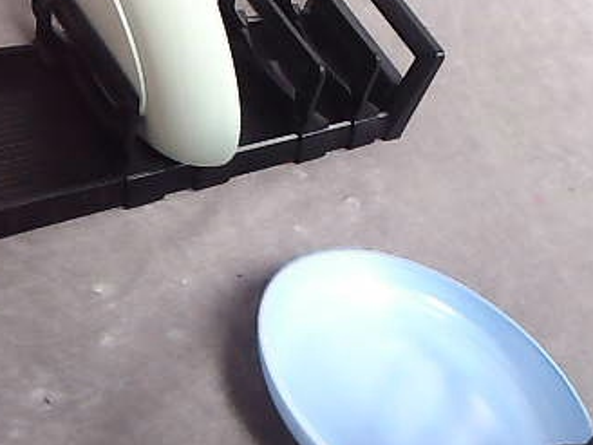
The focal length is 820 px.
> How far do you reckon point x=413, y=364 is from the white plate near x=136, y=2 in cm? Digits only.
24
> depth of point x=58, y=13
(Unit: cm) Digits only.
47
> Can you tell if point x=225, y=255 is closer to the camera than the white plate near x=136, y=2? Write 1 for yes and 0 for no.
0
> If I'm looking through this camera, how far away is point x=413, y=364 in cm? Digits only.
46
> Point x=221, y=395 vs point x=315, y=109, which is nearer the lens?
point x=221, y=395
